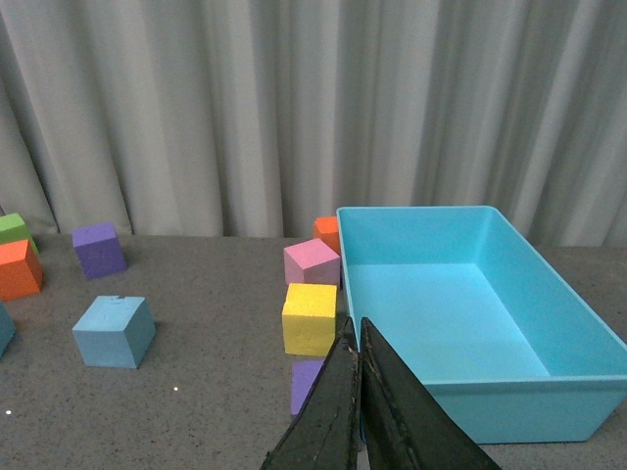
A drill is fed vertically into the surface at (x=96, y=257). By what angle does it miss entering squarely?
Roughly 90 deg
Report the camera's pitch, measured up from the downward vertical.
Roughly 61 deg
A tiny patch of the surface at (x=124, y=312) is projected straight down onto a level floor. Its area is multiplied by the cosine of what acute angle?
Roughly 1 deg
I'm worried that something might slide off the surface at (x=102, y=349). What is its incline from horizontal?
Roughly 88 deg
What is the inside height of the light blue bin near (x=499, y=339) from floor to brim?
Roughly 0.10 m
